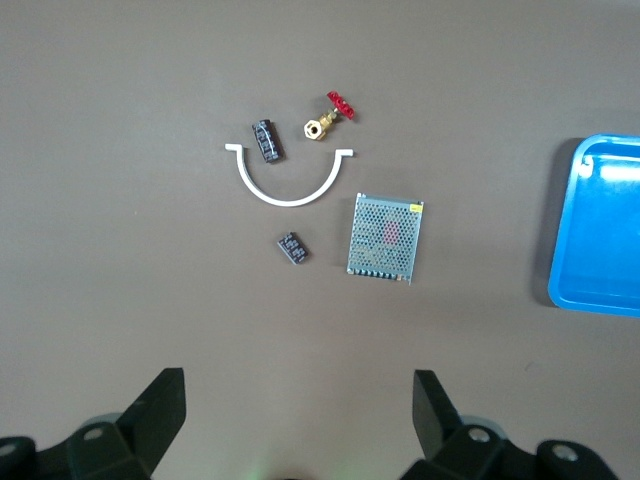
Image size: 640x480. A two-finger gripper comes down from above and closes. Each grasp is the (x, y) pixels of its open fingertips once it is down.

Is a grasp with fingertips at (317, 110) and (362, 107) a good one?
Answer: No

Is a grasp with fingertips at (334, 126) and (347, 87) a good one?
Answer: No

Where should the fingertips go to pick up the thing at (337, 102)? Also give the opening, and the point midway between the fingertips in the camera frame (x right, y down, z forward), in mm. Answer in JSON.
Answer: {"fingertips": [[332, 116], [349, 99]], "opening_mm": 36, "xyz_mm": [27, -207, 589]}

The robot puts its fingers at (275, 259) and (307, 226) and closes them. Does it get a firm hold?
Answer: Yes

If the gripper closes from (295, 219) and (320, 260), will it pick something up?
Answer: No

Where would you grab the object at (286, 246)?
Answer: [[282, 256], [305, 238]]

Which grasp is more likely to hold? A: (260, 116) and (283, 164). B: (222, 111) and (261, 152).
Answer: A

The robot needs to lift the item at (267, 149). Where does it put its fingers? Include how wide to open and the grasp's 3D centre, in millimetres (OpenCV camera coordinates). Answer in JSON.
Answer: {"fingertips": [[255, 147], [282, 137]], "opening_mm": 47, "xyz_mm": [-86, -160, 610]}

